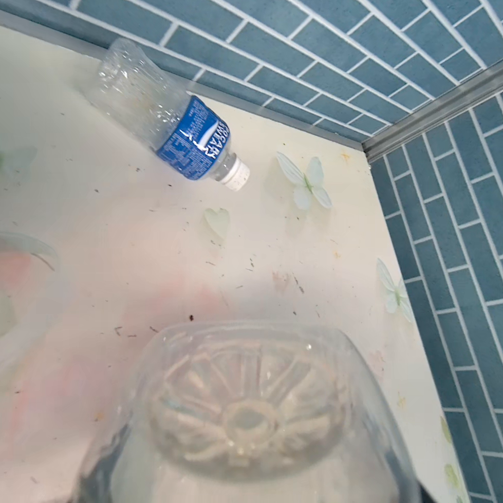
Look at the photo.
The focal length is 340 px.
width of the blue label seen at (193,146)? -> roughly 4.4 cm
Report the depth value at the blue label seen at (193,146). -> roughly 31.4 cm
